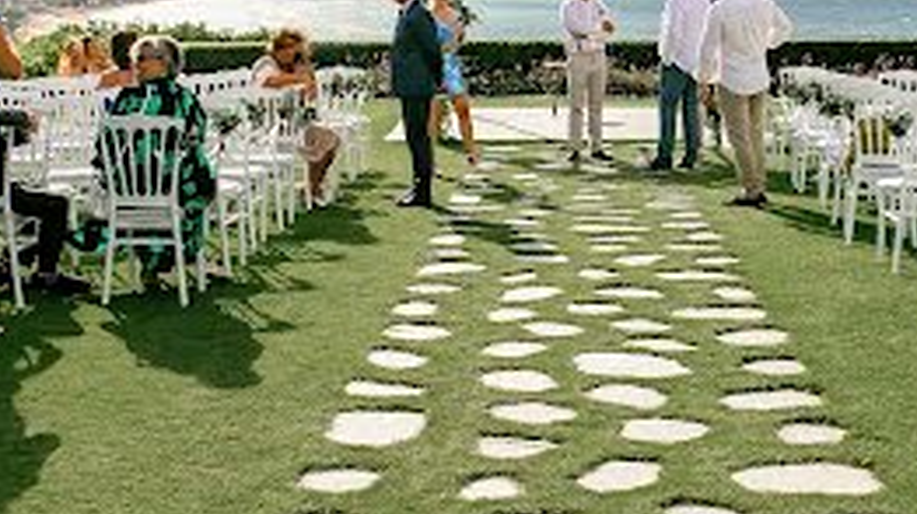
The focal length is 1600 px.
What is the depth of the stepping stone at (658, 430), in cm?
546.1
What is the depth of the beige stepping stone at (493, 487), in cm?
478.1
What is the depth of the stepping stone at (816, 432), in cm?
545.7
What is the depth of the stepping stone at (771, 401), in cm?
594.1
